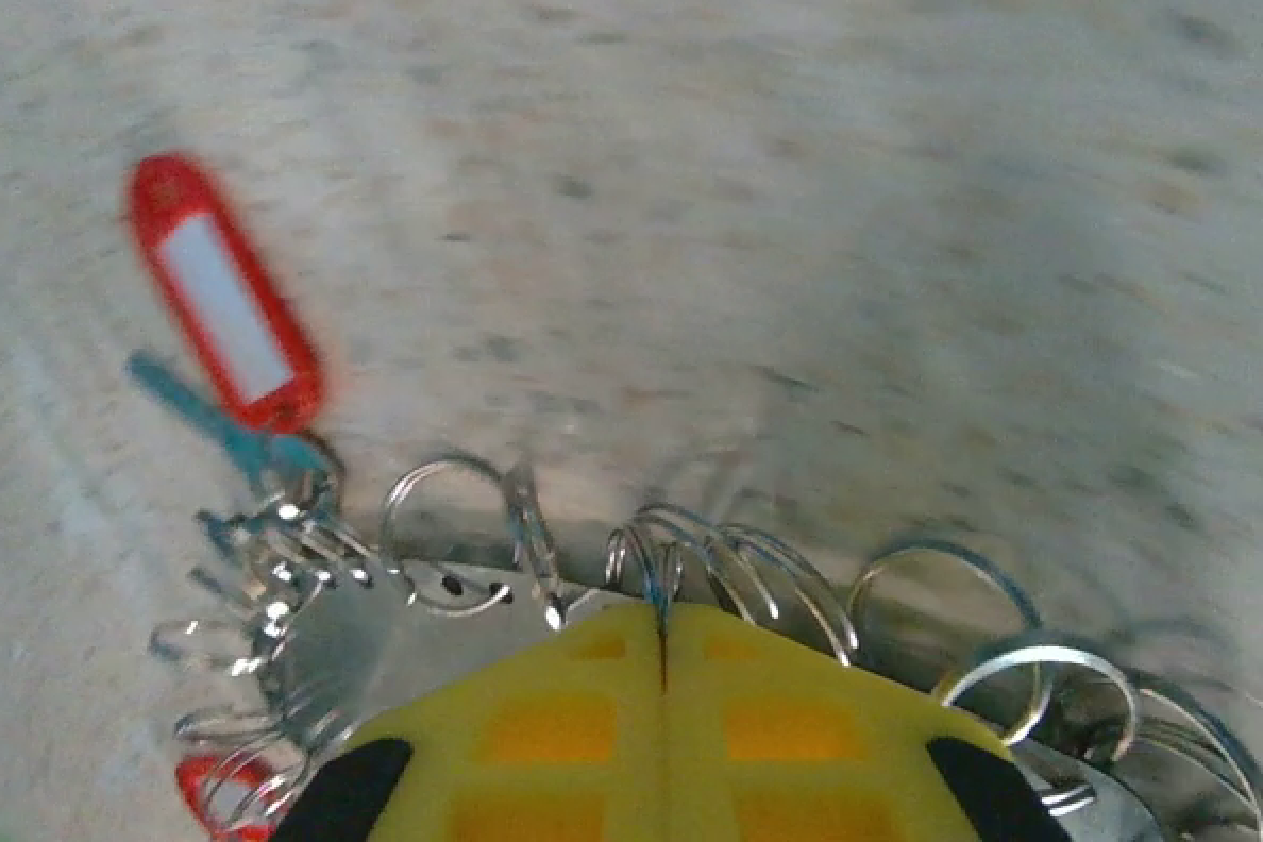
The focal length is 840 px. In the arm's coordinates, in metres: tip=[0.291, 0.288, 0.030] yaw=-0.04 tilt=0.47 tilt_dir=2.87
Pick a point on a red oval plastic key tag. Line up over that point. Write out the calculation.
Red oval plastic key tag: pixel (241, 330)
Going straight down, the gripper lands at: (727, 562)
Error right in the picture ≈ -0.086 m
Error up in the picture ≈ 0.020 m
Picture right, in the arm's axes = (cos(yaw), sin(yaw)) = (cos(-0.04), sin(-0.04)) = (0.999, -0.040)
Picture up, in the arm's axes = (-sin(yaw), cos(yaw)) = (0.040, 0.999)
Move = error right * picture right + error up * picture up = -0.086 * (0.999, -0.040) + 0.020 * (0.040, 0.999) = (-0.085, 0.023) m
New position = tip + move = (0.291, 0.288) + (-0.085, 0.023) = (0.206, 0.311) m
Distance to move = sqrt((-0.085)^2 + 0.023^2) = 0.088 m
Lined up already (within 0.02 m)? 0.088 >= 0.02, so no
